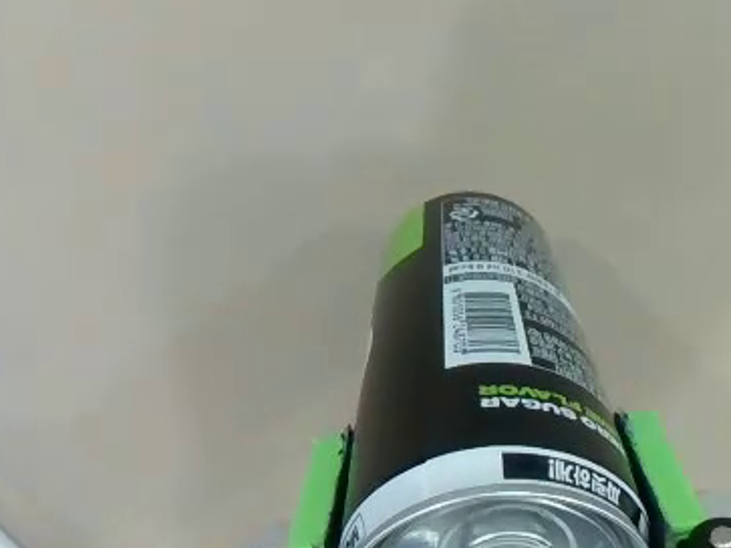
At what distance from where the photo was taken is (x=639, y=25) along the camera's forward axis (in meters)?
0.242

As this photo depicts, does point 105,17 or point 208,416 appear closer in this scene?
point 105,17

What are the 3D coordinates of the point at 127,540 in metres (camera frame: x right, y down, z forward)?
(-0.139, 0.151, 0.384)

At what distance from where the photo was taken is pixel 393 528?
11.1 centimetres

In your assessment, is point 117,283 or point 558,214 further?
point 117,283

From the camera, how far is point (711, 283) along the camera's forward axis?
10.84 inches

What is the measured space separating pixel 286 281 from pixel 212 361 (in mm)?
56

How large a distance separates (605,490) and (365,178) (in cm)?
19.0

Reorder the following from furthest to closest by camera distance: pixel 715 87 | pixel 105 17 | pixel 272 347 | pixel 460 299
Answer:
pixel 272 347, pixel 105 17, pixel 715 87, pixel 460 299

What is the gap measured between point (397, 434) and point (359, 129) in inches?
6.69

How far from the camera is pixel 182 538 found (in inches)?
14.79

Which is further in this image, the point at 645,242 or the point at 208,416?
the point at 208,416

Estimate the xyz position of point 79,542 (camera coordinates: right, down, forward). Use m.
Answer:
(-0.174, 0.158, 0.393)

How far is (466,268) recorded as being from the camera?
0.173 m

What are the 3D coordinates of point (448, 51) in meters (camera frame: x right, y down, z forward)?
(0.029, -0.082, 0.258)

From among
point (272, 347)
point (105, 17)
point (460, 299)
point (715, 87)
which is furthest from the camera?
point (272, 347)

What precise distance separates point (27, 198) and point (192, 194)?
8.4cm

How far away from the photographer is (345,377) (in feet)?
1.043

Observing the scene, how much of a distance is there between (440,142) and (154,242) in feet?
0.427

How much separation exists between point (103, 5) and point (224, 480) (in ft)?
0.749

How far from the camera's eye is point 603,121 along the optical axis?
0.847ft

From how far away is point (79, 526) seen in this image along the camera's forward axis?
0.387 metres

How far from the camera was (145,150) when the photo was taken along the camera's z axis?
0.291 meters
